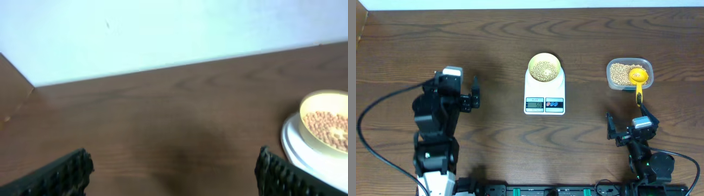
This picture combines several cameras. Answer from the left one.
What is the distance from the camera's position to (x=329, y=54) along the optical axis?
1.690ft

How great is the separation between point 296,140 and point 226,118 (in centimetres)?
14.3

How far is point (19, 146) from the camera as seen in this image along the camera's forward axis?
44.6cm

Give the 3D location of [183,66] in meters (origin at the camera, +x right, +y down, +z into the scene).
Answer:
(0.025, -0.102, 0.573)

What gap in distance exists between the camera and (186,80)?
1.726 ft

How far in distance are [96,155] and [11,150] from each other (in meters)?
0.24

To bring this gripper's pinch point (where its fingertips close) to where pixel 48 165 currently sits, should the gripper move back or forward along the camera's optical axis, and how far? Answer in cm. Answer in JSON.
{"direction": "back", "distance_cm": 2.4}

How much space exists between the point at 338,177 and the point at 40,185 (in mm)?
382

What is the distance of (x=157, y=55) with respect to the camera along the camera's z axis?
21.80 inches

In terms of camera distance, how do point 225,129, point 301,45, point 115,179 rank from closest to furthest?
1. point 115,179
2. point 225,129
3. point 301,45

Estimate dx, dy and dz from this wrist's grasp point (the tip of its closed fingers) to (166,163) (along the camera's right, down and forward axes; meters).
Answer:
(-0.019, 0.098, 0.264)

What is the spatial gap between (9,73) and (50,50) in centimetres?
16.0

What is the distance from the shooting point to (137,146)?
39.5cm

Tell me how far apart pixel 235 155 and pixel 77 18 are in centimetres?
51.5

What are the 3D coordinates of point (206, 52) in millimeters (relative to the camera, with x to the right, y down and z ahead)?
(97, -143, 554)

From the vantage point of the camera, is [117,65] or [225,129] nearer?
[225,129]

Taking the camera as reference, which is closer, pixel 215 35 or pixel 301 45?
pixel 215 35

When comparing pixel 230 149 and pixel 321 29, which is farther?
pixel 321 29

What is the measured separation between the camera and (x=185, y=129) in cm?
40.8

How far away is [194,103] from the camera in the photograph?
45.8 centimetres

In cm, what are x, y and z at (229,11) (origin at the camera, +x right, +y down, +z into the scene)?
(14.3, -23.2, 46.9)

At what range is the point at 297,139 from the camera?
1.021 feet

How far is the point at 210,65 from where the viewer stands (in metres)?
0.56

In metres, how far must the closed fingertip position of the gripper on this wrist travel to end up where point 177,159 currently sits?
0.28

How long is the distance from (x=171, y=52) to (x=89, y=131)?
1.053ft

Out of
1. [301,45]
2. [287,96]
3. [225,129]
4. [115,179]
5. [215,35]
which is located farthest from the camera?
[301,45]

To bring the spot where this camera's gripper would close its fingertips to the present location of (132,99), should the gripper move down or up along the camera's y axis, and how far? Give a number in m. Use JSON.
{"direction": "up", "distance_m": 0.030}
